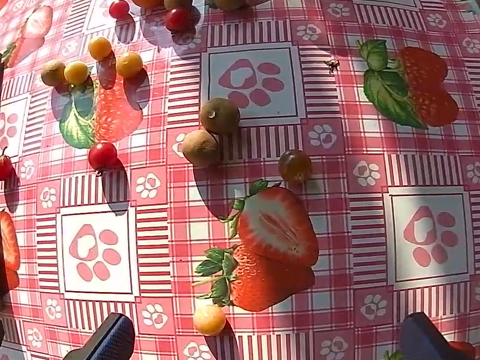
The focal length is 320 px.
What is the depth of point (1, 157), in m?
0.207
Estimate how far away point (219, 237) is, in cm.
21.6
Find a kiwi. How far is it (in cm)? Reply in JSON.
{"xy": [217, 114], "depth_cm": 19.5}
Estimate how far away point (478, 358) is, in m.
0.199
